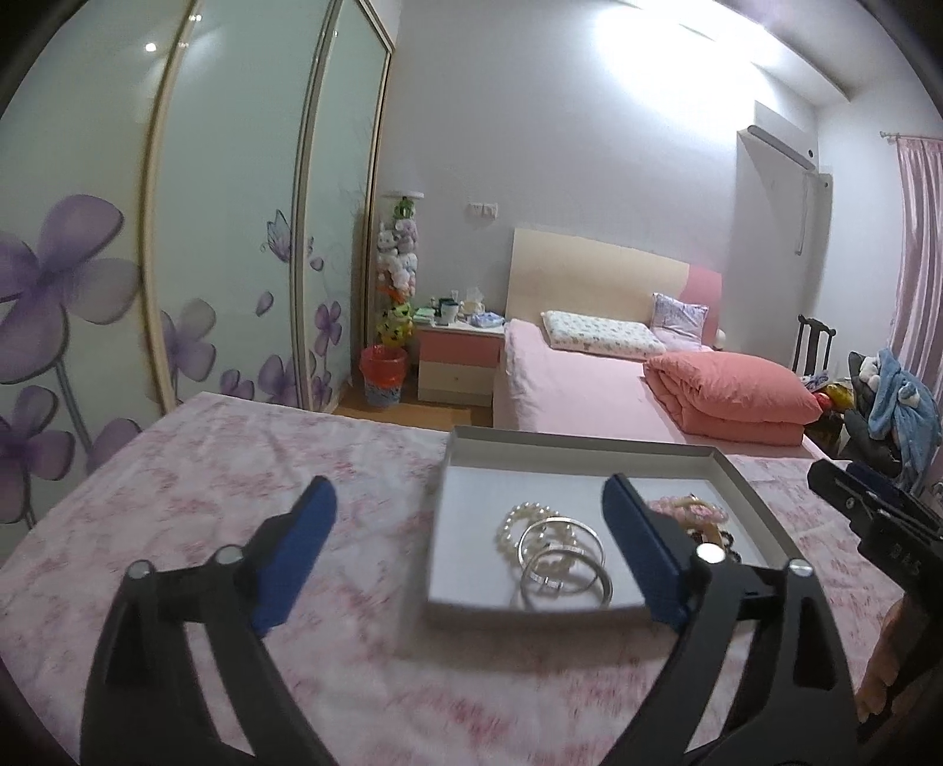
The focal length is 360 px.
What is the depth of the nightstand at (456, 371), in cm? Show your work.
True span ≈ 46.1 cm
Edges: (454, 403), (460, 322)
Span in pixels = sqrt((460 - 454)^2 + (403 - 322)^2) = 81 px
Distance = focal length * true span / span in pixels = 360 * 46.1 / 81 = 204.9 cm
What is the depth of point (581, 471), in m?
0.363
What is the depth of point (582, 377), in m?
1.468
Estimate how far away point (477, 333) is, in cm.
190.5
